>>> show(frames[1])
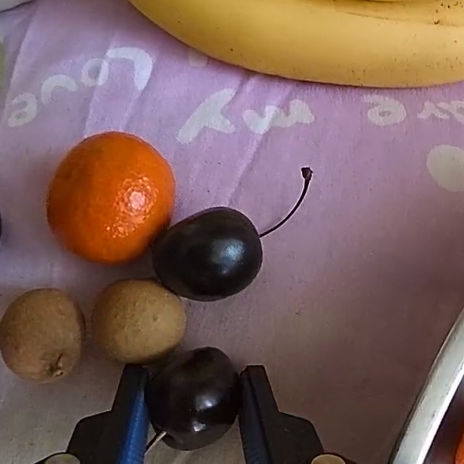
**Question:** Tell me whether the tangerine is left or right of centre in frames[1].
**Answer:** left

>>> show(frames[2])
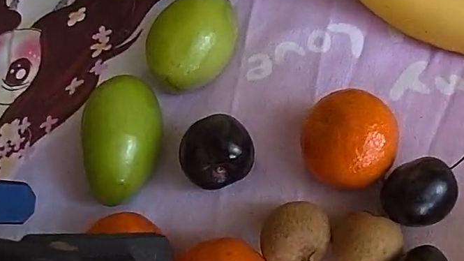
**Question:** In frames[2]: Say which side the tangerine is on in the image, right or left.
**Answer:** right

